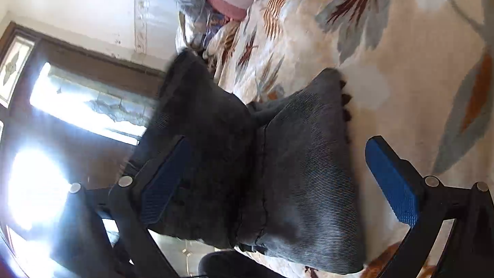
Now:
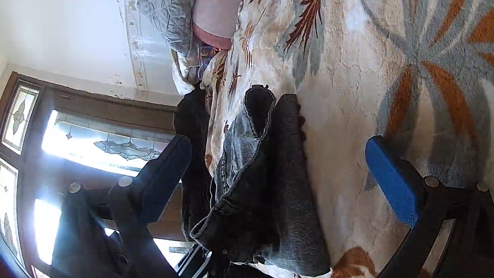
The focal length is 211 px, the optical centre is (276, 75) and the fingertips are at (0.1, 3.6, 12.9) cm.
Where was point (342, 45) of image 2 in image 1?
[412, 23]
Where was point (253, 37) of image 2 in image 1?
[287, 5]
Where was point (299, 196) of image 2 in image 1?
[333, 185]
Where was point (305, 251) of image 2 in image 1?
[337, 246]
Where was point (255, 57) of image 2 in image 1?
[287, 26]
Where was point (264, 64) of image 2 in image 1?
[299, 34]
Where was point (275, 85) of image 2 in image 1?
[311, 58]
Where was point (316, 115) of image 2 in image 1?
[371, 94]
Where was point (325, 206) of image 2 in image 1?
[371, 196]
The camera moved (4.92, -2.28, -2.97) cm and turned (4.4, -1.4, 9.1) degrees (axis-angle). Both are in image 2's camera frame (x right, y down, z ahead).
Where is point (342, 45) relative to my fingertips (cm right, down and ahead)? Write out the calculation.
Same point in image 1: (412, 23)
Lens distortion: too large to triangulate
Depth ≈ 16.9 cm
Right of the camera ≈ 5.5 cm
Down from the camera ≈ -2.5 cm
Offset = (right, down, depth) − fingertips = (5.5, -2.5, 16.9) − (0.1, 3.6, 12.9) = (5.4, -6.1, 4.0) cm
Between the fingers? no
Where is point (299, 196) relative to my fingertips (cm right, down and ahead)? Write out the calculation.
Same point in image 1: (333, 185)
Lens distortion: too large to triangulate
Depth ≈ 16.8 cm
Right of the camera ≈ 2.1 cm
Down from the camera ≈ 11.0 cm
Offset = (right, down, depth) − fingertips = (2.1, 11.0, 16.8) − (0.1, 3.6, 12.9) = (2.0, 7.4, 3.9) cm
Between the fingers? no
